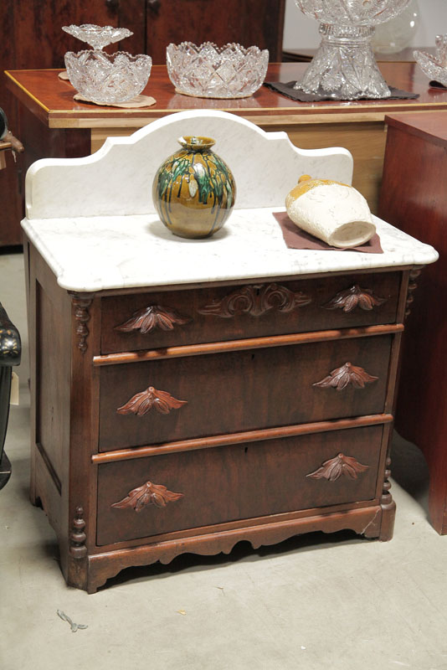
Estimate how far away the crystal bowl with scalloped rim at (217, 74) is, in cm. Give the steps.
Opposite edges: (166, 66), (267, 69)
True span ≈ 27.7 cm
Span in pixels = √((267 - 166)² + (69 - 66)²) = 101 px
Focal length ≈ 850 px
Depth = focal length · true span / span in pixels = 850 · 27.7 / 101 = 233.1 cm
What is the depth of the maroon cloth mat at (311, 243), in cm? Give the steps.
Opposite edges: (280, 228), (383, 252)
True span ≈ 24.0 cm
Span in pixels = √((383 - 280)² + (252 - 228)²) = 106 px
Depth = focal length · true span / span in pixels = 850 · 24.0 / 106 = 192.5 cm
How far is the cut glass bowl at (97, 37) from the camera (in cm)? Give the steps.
Opposite edges: (61, 27), (133, 34)
True span ≈ 19.9 cm
Span in pixels = √((133 - 61)² + (34 - 27)²) = 72 px
Depth = focal length · true span / span in pixels = 850 · 19.9 / 72 = 234.9 cm
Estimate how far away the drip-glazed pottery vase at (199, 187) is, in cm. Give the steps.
Opposite edges: (192, 136), (192, 239)
True span ≈ 22.4 cm
Span in pixels = 239 - 136 = 103 px
Depth = focal length · true span / span in pixels = 850 · 22.4 / 103 = 184.9 cm
